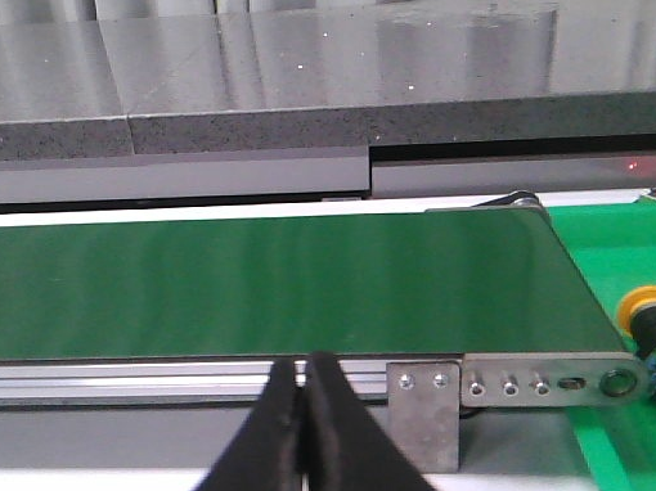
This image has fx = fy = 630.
> camera to the point at (630, 433) distance pls
Roughly 32.7 cm
> Let me know the depth of the point at (252, 483).
Roughly 7.5 cm
> Is it the point at (382, 465) or the point at (621, 278) that's closer to the camera?
The point at (382, 465)
> Tell me the distance between the camera and the point at (591, 454).
Roughly 28.0 cm
> What distance separates the point at (279, 428) from the camera?
Roughly 8.7 cm
> Camera-to-point at (582, 438) range?
Roughly 28.8 cm
